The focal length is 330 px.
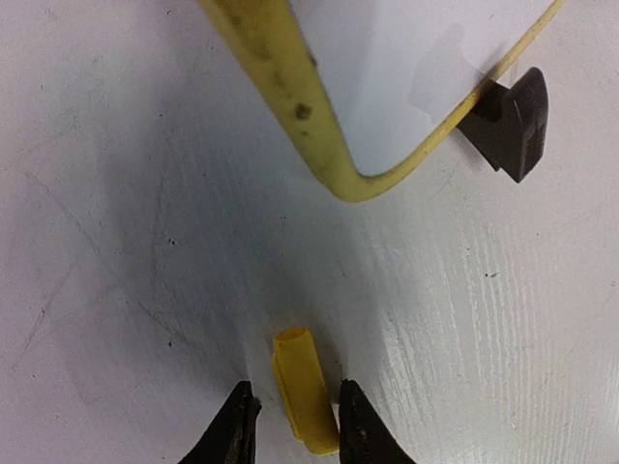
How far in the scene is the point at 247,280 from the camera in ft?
0.310

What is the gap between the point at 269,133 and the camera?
0.093m

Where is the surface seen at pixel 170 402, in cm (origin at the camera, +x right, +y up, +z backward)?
(-4.5, -6.1, -9.6)

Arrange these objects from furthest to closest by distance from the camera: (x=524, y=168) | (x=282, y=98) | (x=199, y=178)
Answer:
(x=199, y=178) > (x=524, y=168) > (x=282, y=98)

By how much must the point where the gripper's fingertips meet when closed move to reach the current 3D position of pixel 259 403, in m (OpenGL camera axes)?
(-0.014, -0.006, -0.003)

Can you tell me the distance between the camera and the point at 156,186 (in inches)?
3.65

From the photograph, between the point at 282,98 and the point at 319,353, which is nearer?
the point at 282,98

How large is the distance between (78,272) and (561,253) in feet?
0.566

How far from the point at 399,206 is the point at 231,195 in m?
0.049

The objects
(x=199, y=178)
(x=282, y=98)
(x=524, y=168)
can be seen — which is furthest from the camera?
(x=199, y=178)

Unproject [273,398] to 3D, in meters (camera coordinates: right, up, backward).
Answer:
(-0.009, -0.056, -0.096)

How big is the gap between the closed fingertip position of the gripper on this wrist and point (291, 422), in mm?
10

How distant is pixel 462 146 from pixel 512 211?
2.8 centimetres

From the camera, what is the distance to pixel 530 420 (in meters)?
0.099

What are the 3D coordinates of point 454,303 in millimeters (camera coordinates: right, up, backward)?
(49, -25, -96)

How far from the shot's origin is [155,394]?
0.315 feet

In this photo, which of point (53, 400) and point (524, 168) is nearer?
point (524, 168)

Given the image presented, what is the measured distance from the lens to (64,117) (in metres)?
0.091

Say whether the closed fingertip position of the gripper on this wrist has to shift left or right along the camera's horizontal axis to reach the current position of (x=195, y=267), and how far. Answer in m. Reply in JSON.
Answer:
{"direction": "left", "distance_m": 0.032}

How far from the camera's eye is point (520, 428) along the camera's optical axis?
0.099 metres

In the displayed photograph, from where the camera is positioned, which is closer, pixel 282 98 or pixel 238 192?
pixel 282 98

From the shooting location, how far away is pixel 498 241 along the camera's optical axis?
0.312 ft

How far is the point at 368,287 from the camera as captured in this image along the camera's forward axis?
95 mm

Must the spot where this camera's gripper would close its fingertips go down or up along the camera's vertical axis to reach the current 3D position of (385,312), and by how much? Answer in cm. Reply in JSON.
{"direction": "up", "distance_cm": 2.6}

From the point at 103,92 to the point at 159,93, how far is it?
0.073 feet

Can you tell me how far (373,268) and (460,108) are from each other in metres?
0.051

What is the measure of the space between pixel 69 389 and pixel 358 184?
130 mm
